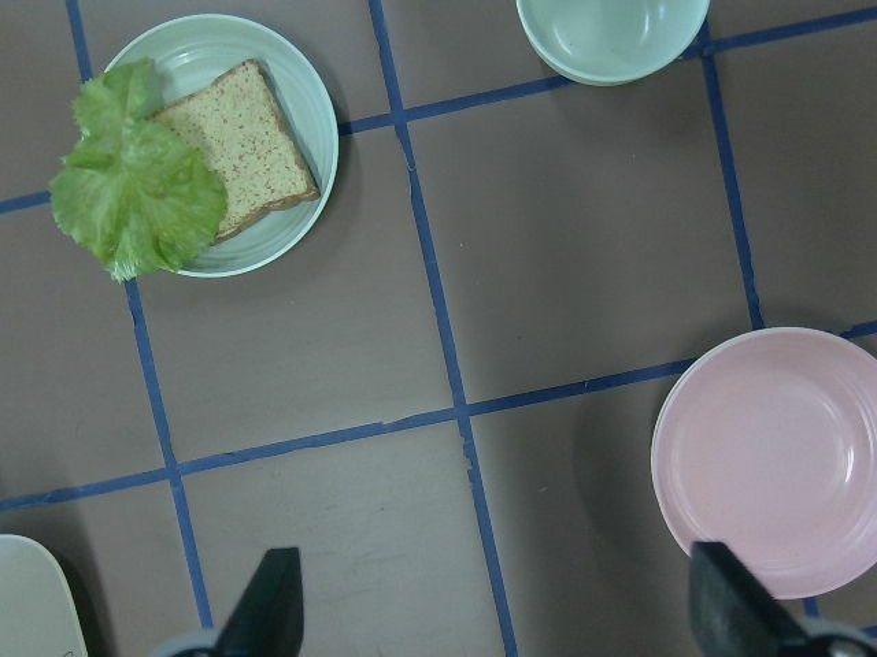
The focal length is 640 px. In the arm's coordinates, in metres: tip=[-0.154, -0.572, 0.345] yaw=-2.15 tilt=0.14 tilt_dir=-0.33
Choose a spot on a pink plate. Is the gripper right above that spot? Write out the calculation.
Pink plate: pixel (765, 434)
Going straight down, the gripper lands at: (476, 409)
Offset right in the picture ≈ 0.225 m
Offset up in the picture ≈ -0.023 m
Picture right, in the arm's axes = (cos(yaw), sin(yaw)) = (cos(-2.15), sin(-2.15)) = (-0.547, -0.837)
Picture up, in the arm's axes = (-sin(yaw), cos(yaw)) = (0.837, -0.547)
Move = offset right × picture right + offset up × picture up = 0.225 × (-0.547, -0.837) + (-0.023) × (0.837, -0.547) = (-0.142, -0.176) m
New position = tip + move = (-0.154, -0.572) + (-0.142, -0.176) = (-0.296, -0.748) m
Length of the move = √((-0.142)² + (-0.176)²) = 0.226 m
Lined up (within 0.02 m)? 0.226 ≥ 0.02, so no
